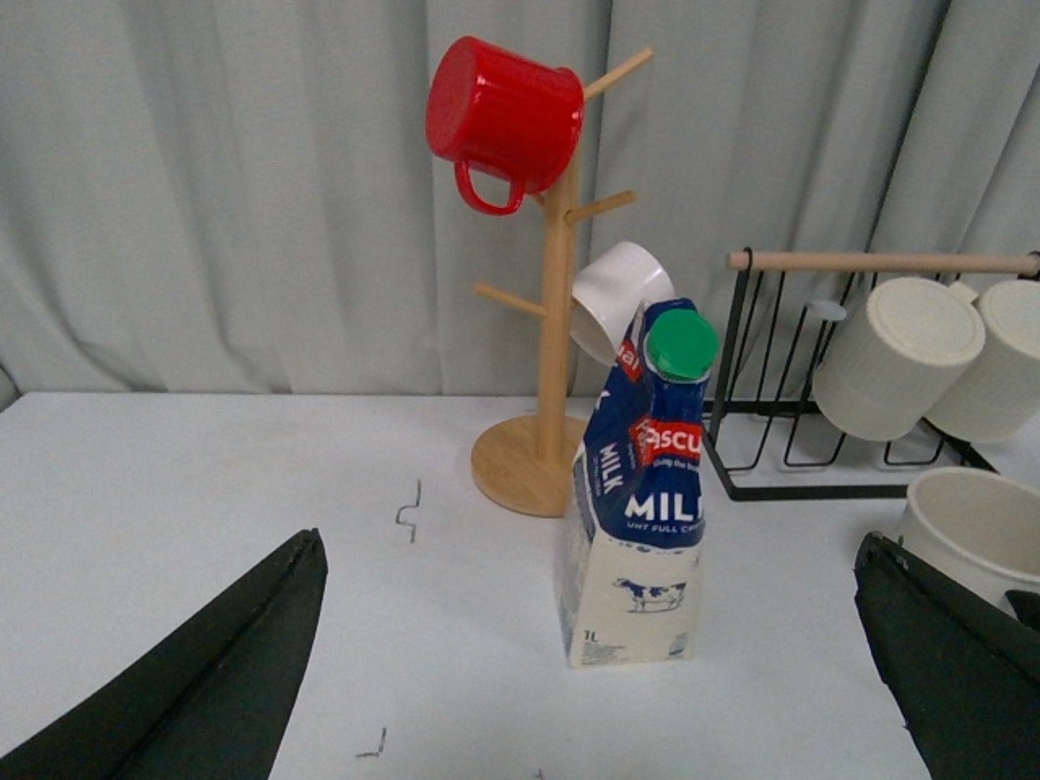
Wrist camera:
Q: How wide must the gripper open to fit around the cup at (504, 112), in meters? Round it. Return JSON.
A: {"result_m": 0.09}
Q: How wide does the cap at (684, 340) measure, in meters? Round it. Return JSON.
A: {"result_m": 0.03}
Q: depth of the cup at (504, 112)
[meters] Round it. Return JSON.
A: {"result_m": 0.34}
